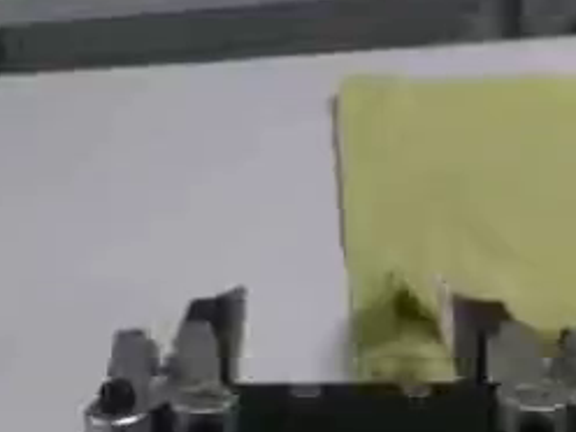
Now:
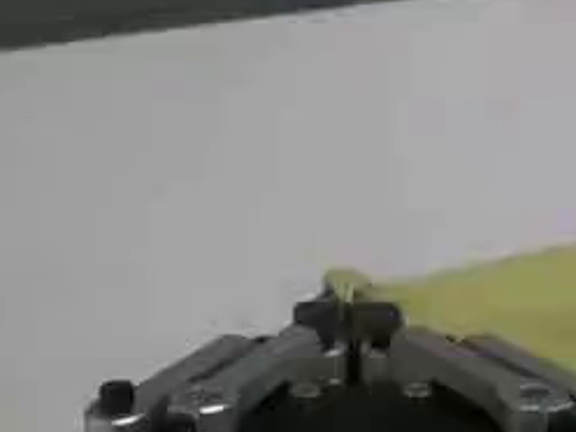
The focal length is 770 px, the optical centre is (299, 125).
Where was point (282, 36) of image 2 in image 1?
[404, 64]
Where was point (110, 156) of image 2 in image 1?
[259, 152]
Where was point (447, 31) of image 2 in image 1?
[552, 68]
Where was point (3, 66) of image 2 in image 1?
[165, 76]
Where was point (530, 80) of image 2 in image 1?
out of view
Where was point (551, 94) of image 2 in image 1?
out of view
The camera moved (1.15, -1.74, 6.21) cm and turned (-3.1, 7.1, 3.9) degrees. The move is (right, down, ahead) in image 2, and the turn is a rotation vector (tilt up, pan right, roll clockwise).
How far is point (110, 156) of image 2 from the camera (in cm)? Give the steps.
Same point in image 1: (259, 152)
Lens distortion: small
With the camera's turn undone = (259, 152) rotated by (3.1, -7.1, -3.9) degrees = (163, 116)
Parallax in x = 163 - 110 = 53 px
Pixels from centre = 163 - 299 = -136 px
Depth = (focal length * move right - pixels from centre * move ahead) / parallax = (770 * 1.15 - (-136) * 6.21) / 53 = (885.5 - (-844.56)) / 53 = 1730.06 / 53 = 32.6 cm
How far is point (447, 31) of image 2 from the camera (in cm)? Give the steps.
Same point in image 1: (552, 68)
Lens distortion: small
With the camera's turn undone = (552, 68) rotated by (3.1, -7.1, -3.9) degrees = (445, 15)
Parallax in y = 15 - 31 = -16 px
Pixels from centre = 15 - 125 = -110 px
Depth = (focal length * move down - pixels from centre * move ahead) / parallax = (770 * (-1.74) - (-110) * 6.21) / (-16) = (-1339.8 - (-683.1)) / (-16) = -656.7 / (-16) = 41.0 cm
